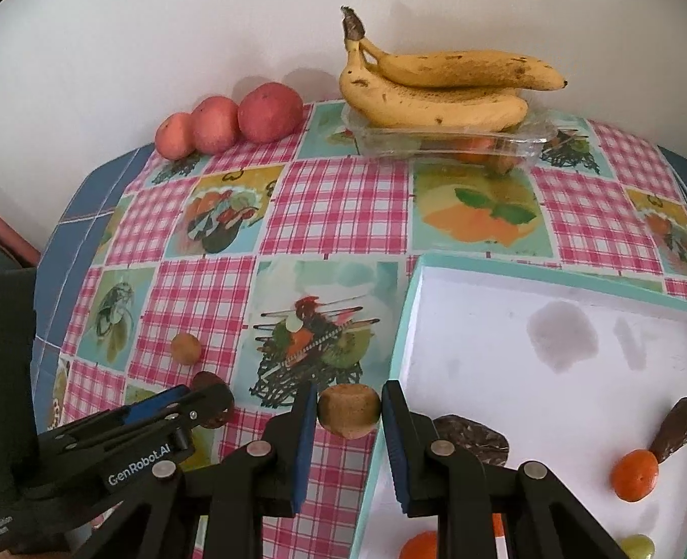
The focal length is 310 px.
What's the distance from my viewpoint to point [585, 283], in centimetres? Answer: Roughly 16.4 cm from the viewpoint.
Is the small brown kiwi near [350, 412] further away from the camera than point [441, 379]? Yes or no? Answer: no
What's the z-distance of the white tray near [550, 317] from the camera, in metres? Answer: Around 0.180 m.
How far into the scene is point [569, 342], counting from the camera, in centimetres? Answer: It's roughly 16.9 cm from the lens.
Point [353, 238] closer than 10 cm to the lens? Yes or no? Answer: no
